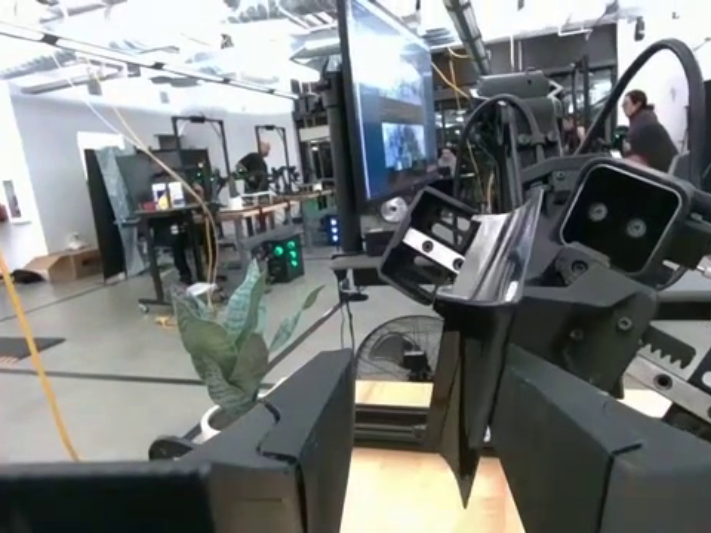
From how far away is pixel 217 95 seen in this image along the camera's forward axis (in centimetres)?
542.3

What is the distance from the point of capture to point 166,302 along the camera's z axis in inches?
179.41

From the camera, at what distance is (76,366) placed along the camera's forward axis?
11.121 feet

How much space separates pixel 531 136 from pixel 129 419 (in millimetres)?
2689

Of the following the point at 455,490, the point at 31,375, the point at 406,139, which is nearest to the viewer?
the point at 455,490

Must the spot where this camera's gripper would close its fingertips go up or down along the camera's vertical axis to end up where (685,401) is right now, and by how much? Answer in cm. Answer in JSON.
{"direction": "down", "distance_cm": 3.3}

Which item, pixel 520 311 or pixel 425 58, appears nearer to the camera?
pixel 520 311

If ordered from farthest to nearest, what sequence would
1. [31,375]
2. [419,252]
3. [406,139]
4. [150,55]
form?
[150,55], [31,375], [406,139], [419,252]

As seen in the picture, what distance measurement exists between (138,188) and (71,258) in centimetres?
220.6

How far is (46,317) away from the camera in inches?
183.77

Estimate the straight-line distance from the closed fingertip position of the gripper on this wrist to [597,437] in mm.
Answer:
52

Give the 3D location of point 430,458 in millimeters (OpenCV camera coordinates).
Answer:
(88, 224, 555)

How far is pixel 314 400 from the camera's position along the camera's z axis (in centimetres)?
7.5

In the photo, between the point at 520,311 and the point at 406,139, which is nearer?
the point at 520,311

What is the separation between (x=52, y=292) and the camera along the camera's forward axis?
5.557 metres

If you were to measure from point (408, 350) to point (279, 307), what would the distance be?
2.497m

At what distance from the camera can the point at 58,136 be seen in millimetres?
5482

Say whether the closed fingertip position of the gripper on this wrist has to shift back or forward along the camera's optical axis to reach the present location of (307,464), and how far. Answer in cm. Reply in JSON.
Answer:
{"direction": "back", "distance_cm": 4.6}

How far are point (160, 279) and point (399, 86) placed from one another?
415.6 cm

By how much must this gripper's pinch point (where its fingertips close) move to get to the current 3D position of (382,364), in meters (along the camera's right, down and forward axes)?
(0.091, 0.351, 1.693)

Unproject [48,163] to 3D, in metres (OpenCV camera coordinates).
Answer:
(-3.483, -1.167, 5.499)

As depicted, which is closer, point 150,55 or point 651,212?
point 651,212

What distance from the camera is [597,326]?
185 mm

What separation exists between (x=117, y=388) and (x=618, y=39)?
555.8 cm

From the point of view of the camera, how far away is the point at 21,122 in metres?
5.345

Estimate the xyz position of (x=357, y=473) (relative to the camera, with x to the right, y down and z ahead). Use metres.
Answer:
(0.003, 0.237, 0.546)

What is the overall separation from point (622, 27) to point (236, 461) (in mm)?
6082
